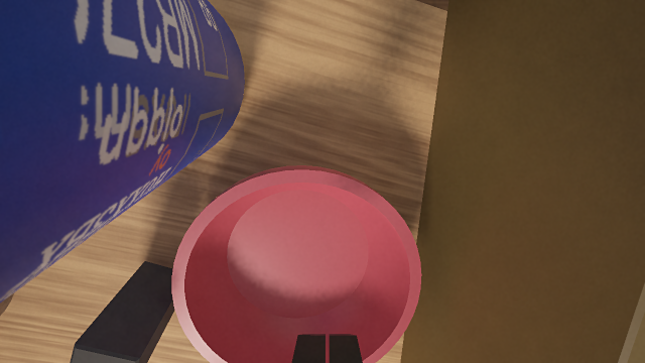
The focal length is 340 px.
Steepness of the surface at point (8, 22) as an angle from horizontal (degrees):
90
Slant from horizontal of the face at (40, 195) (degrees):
90
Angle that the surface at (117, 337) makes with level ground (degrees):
90
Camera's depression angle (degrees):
74
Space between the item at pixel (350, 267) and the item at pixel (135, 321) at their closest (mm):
5
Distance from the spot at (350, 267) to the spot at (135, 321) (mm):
85
